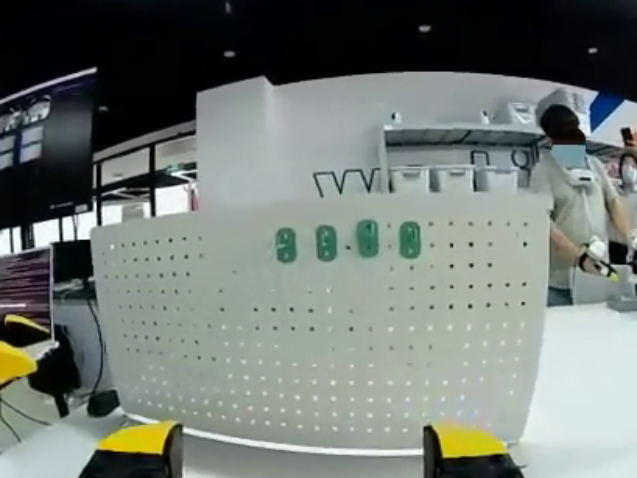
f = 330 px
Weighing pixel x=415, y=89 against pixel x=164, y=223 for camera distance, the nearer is pixel x=164, y=223.
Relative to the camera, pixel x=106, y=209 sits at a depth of 4.0 meters.
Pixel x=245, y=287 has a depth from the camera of 0.4 meters.
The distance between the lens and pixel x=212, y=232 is 0.4 meters.
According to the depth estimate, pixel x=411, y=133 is 2.4 meters from the camera.
